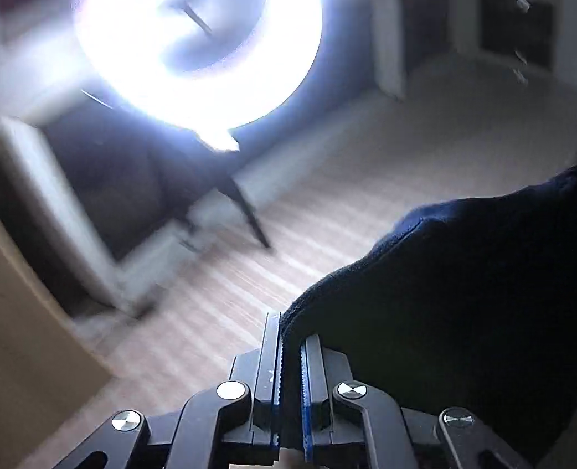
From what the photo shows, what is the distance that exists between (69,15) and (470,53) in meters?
1.374

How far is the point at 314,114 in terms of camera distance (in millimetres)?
696

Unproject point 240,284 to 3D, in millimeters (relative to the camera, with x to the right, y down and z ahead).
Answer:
(-66, 69, 464)

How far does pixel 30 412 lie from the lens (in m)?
0.286

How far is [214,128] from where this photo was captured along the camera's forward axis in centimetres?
37.5

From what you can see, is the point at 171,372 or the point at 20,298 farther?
the point at 171,372

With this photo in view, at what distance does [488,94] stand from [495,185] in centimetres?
46.6

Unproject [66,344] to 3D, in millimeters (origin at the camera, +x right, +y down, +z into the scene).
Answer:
(-252, 125, 314)

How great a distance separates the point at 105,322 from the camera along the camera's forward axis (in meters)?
0.448

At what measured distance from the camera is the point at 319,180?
60.9 centimetres

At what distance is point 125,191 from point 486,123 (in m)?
0.764

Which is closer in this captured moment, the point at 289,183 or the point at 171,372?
the point at 171,372

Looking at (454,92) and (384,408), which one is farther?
(454,92)

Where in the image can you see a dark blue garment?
(463, 279)

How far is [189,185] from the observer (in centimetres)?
52.9

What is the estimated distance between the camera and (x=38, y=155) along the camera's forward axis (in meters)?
0.296

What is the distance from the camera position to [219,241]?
53.6 centimetres

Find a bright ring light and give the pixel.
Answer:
(121, 24)

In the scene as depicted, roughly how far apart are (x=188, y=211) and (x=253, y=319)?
0.229 m
